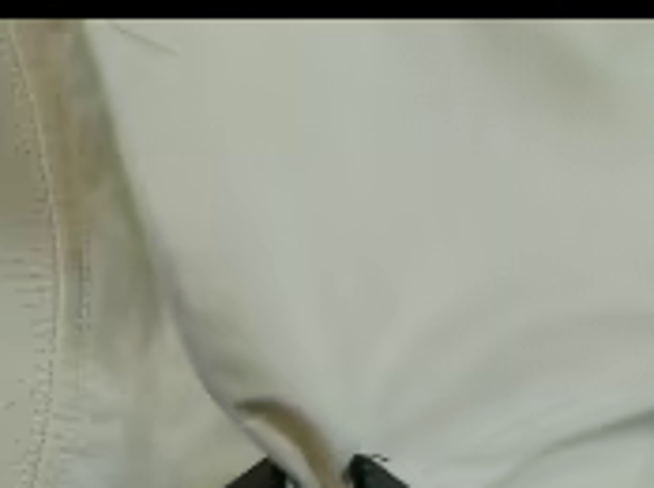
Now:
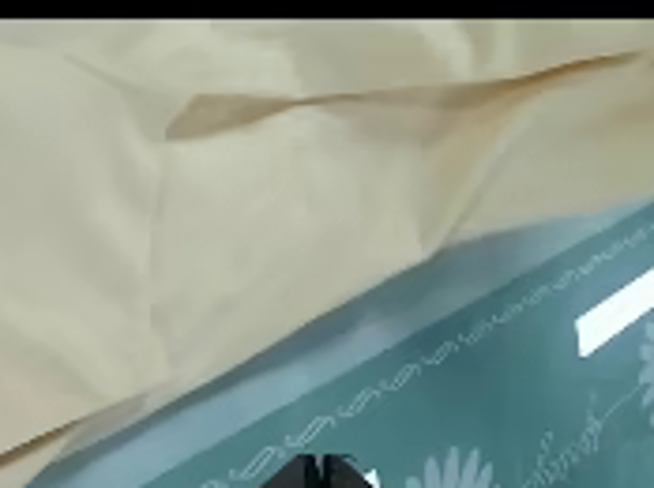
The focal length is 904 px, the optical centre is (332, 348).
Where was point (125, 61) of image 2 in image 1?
out of view
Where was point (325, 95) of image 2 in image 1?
out of view
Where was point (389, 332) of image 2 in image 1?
out of view
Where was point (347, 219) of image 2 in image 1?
out of view
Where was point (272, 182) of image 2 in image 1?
out of view
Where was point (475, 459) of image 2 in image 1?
out of view
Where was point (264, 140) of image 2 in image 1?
out of view
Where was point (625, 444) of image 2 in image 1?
out of view
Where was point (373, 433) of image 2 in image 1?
out of view
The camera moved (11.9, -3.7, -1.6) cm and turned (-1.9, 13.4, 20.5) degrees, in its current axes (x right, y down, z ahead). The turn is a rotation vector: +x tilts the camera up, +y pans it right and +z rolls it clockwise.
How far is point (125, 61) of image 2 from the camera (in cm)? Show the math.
Match in image 1: out of view, so can't triangulate
Estimated depth ≈ 33.6 cm
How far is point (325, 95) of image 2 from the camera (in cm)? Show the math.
Match in image 1: out of view, so can't triangulate
Estimated depth ≈ 41.3 cm
